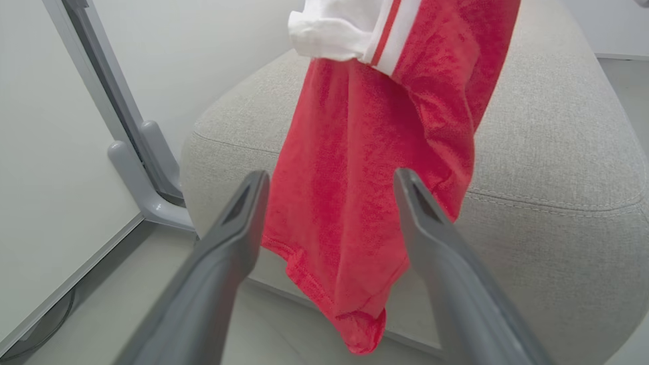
Operator: How far is pixel column 600, row 163 located from the cloth @ column 381, row 144?
Options: 2.0 in | 9.1 in | 0.9 in | 4.2 in
Robot: 9.1 in
Operator: I want to know how far pixel column 600, row 163 is from the camera.
Options: 20.7 in | 10.5 in
Robot: 10.5 in
Operator: need distance pixel column 572, row 168 to pixel column 161, row 75
Options: 13.0 in | 28.6 in
Robot: 28.6 in
Operator: how far behind pixel column 572, row 168, depth-wise, is pixel column 161, row 75?
Options: 16.4 in | 47.9 in | 28.0 in | 82.0 in
Robot: 16.4 in
Operator: How far does the cloth @ column 381, row 144 lie from the point of view of this shot?
Options: 4.5 in | 6.6 in
Robot: 6.6 in
Operator: Is pixel column 53, row 234 in excess of 10 in from the lens?
Options: Yes | No
Robot: Yes
Operator: whats closer to the camera pixel column 208, row 193 or pixel column 347, row 67
Options: pixel column 347, row 67 | pixel column 208, row 193
Robot: pixel column 347, row 67
